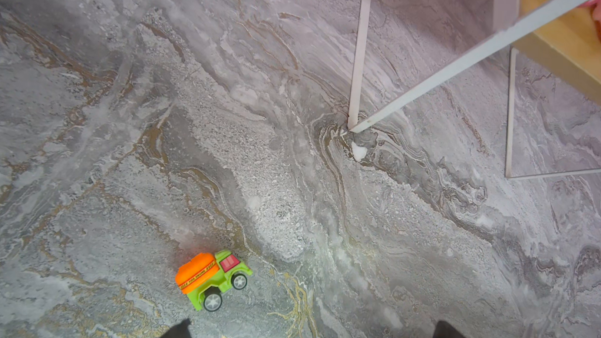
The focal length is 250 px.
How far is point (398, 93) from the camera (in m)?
0.307
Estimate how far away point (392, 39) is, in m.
0.308
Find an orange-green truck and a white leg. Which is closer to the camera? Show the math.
Orange-green truck: pixel (208, 275), depth ≈ 18.6 cm
White leg: pixel (485, 49), depth ≈ 14.0 cm
Depths: 14.0 < 18.6
Answer: white leg
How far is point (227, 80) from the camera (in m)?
0.225
